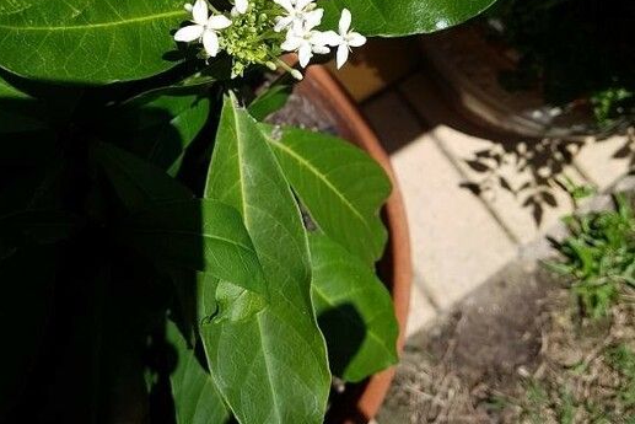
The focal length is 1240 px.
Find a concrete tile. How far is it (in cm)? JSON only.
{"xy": [437, 209], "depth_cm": 124.4}
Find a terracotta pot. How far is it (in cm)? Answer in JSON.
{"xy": [394, 250], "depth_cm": 98.6}
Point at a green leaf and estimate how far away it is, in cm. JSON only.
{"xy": [82, 26], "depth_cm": 61.7}
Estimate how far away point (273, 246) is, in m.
0.686
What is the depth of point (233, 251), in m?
0.619
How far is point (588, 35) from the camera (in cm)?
104.5
